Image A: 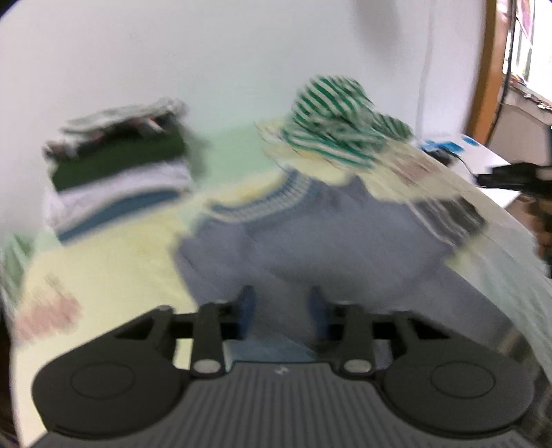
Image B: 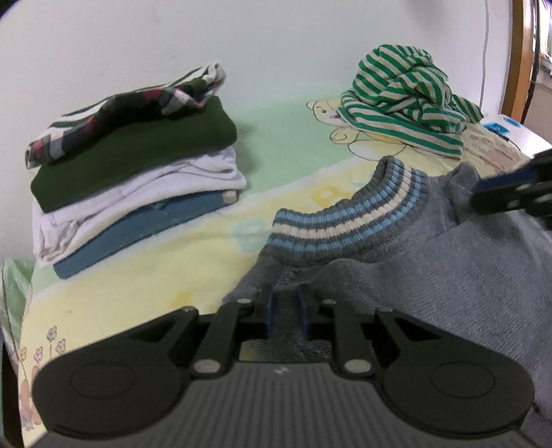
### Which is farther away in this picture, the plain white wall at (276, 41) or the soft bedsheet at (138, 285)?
The plain white wall

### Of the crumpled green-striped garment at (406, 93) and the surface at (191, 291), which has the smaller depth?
The surface at (191, 291)

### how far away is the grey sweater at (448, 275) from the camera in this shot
6.2 inches

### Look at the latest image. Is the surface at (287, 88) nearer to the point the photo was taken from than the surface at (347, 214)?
No

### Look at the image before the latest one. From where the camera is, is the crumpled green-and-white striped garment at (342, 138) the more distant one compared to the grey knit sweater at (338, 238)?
Yes

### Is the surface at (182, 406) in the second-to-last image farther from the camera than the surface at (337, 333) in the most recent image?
No

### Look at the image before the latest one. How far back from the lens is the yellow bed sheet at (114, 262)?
10.6 inches

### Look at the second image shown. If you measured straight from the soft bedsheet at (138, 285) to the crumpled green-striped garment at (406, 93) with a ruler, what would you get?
16.3 inches

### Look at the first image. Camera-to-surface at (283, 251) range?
10.7 inches

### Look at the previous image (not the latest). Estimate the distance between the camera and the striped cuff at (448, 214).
12.9 inches

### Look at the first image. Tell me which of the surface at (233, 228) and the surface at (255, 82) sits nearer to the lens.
The surface at (233, 228)

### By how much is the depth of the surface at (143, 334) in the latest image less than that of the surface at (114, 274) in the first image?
7.2 inches

